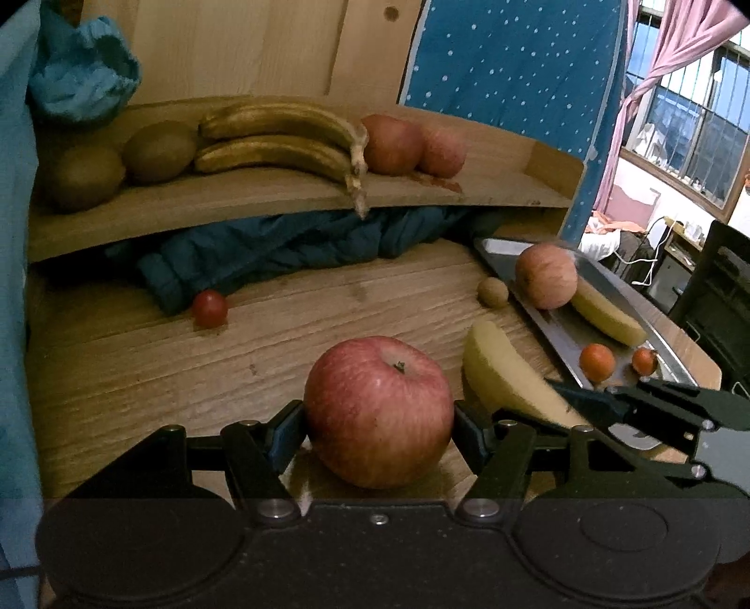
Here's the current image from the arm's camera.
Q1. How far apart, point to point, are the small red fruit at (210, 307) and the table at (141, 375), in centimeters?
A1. Approximately 6.4 centimeters.

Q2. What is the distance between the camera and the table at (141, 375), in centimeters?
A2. About 17.5 centimeters from the camera.

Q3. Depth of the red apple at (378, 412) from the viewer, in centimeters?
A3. Somewhere near 12.4 centimeters.

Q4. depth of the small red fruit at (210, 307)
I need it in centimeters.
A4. The depth is 21.1 centimeters.

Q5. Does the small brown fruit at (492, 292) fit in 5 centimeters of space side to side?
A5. yes

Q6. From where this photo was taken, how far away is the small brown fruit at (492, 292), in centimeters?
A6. Roughly 29.9 centimeters from the viewpoint.

